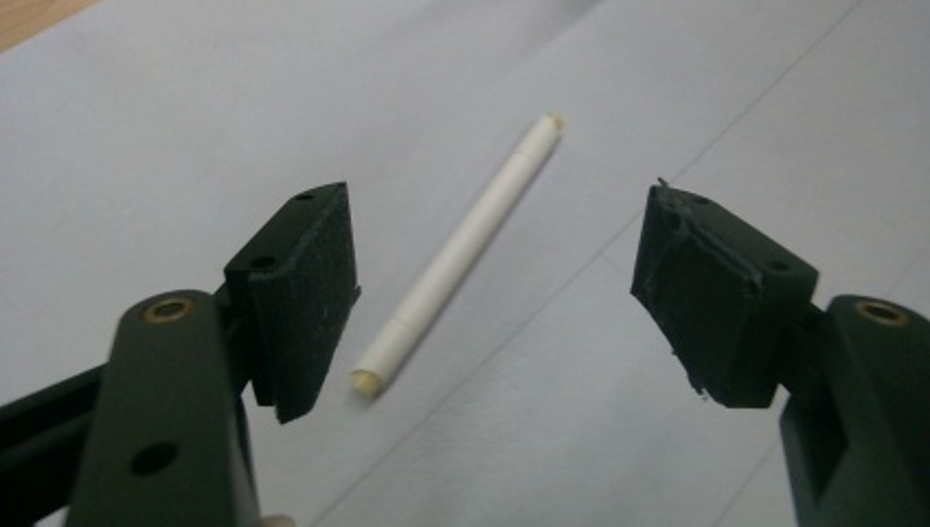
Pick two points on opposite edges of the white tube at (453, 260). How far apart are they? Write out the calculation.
Real size ≈ 14.4 cm
Opposite edges: (359, 392), (556, 117)
Size in the image = sqrt((556 - 359)^2 + (392 - 117)^2) = 338 px
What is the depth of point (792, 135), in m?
0.221
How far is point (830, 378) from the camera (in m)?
0.067
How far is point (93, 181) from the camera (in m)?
0.220
